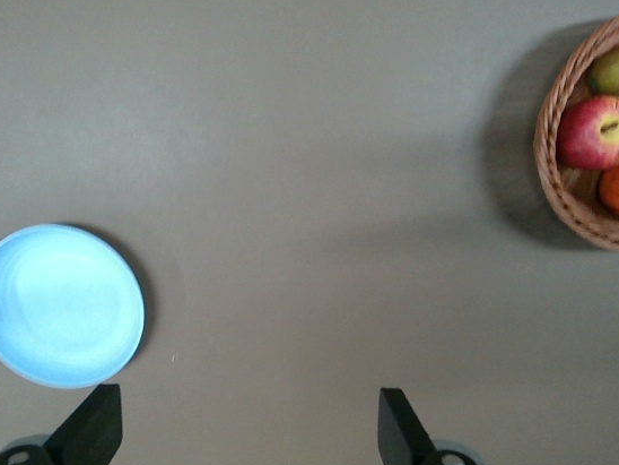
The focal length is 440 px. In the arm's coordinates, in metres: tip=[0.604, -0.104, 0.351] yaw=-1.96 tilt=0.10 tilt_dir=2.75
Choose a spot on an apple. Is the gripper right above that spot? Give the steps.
Apple: at (596, 129)
Going straight down, the gripper lands at: (269, 244)
Offset right in the image ≈ 0.317 m
Offset up in the image ≈ 0.121 m
Image right, in the arm's axes = (cos(yaw), sin(yaw)) = (cos(-1.96), sin(-1.96)) = (-0.379, -0.925)
Image up, in the arm's axes = (-sin(yaw), cos(yaw)) = (0.925, -0.379)
Move = offset right × image right + offset up × image up = 0.317 × (-0.379, -0.925) + 0.121 × (0.925, -0.379) = (-0.008, -0.339) m
Goal = tip + move = (0.604, -0.104) + (-0.008, -0.339) = (0.596, -0.443) m
Length of the move = √((-0.008)² + (-0.339)²) = 0.339 m
Lined up (within 0.02 m)? 0.339 ≥ 0.02, so no
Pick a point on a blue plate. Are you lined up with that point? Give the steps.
Blue plate: at (57, 298)
Going straight down, the gripper lands at: (269, 244)
Offset right in the image ≈ -0.256 m
Offset up in the image ≈ -0.061 m
Image right, in the arm's axes = (cos(yaw), sin(yaw)) = (cos(-1.96), sin(-1.96)) = (-0.379, -0.925)
Image up, in the arm's axes = (-sin(yaw), cos(yaw)) = (0.925, -0.379)
Move = offset right × image right + offset up × image up = -0.256 × (-0.379, -0.925) + (-0.061) × (0.925, -0.379) = (0.041, 0.260) m
Goal = tip + move = (0.604, -0.104) + (0.041, 0.260) = (0.645, 0.156) m
Length of the move = √(0.041² + 0.260²) = 0.263 m
Lined up (within 0.02 m)? 0.263 ≥ 0.02, so no
